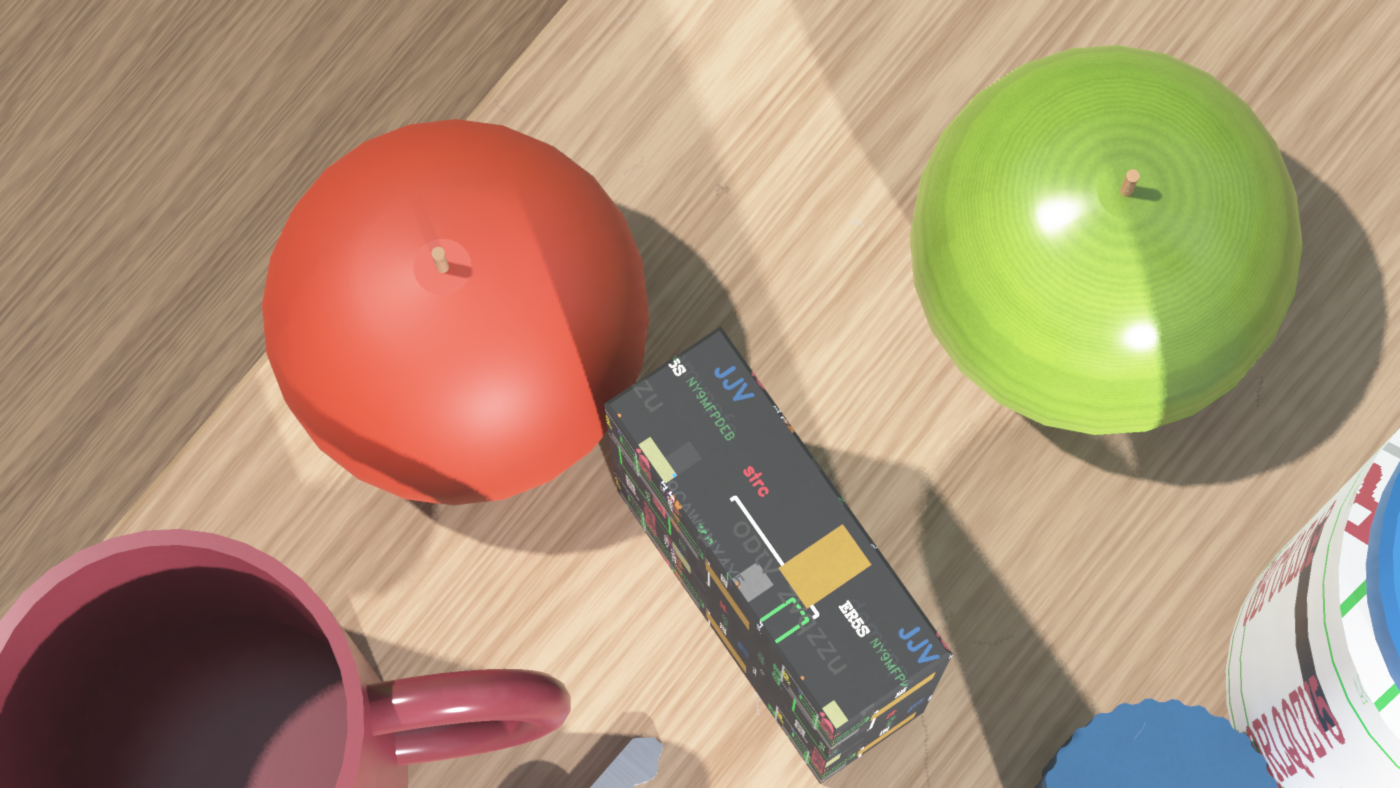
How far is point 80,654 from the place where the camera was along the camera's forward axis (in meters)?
0.66

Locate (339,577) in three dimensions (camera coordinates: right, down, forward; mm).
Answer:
(-76, 39, 696)

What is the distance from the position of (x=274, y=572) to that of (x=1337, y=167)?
25.7cm

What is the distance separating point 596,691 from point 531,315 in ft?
0.31

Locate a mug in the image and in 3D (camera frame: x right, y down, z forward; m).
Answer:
(226, 680), at (-0.099, 0.060, 0.687)

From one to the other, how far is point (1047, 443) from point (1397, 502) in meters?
0.16

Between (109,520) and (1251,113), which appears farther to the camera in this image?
(109,520)

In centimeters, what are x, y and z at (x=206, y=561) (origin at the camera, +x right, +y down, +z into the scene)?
(-9.4, 3.2, 62.2)

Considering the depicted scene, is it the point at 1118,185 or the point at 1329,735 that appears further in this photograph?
the point at 1118,185

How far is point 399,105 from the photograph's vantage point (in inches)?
53.44

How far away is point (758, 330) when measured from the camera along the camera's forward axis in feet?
2.32

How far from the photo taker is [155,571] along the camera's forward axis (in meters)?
0.63

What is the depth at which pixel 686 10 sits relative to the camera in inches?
28.47

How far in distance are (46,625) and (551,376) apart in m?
0.11

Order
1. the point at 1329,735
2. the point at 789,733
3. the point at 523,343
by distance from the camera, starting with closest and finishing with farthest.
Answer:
the point at 1329,735 → the point at 523,343 → the point at 789,733

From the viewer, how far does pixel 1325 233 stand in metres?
0.71

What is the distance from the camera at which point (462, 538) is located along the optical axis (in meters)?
0.70

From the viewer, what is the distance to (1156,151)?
0.64 meters
